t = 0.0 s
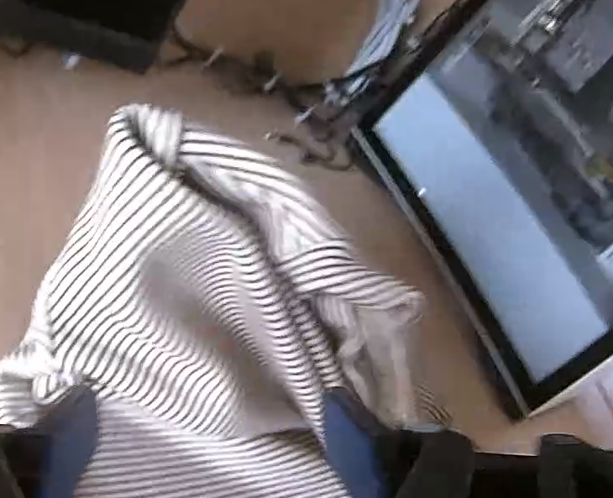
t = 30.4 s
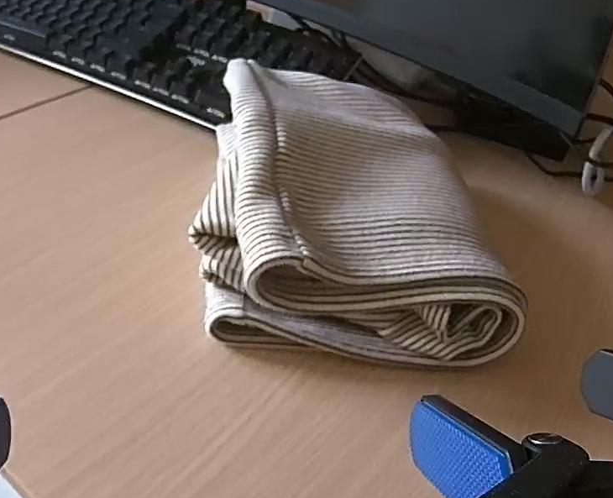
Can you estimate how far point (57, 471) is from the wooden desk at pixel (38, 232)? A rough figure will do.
Somewhere around 0.15m.

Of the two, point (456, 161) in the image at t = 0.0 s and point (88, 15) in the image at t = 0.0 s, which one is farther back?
Point (456, 161) in the image at t = 0.0 s lies farther out.

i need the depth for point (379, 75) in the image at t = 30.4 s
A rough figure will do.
The depth is 0.55m.

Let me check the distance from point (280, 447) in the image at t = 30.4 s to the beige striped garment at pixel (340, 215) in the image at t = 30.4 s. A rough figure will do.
The distance is about 0.11m.

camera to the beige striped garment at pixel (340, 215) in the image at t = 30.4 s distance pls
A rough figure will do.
Roughly 0.30m.

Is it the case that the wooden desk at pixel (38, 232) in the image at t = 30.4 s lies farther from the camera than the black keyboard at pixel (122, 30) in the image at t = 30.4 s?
No

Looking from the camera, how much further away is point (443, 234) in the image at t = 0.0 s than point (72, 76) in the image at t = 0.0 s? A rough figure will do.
by 0.19m

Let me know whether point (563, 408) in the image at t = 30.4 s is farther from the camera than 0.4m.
No

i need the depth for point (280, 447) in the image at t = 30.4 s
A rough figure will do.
Somewhere near 0.26m.

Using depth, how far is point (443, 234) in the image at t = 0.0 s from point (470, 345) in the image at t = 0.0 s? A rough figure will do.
Straight line: 0.11m.

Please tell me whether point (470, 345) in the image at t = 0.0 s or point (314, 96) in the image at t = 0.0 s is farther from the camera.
Point (314, 96) in the image at t = 0.0 s, by depth.

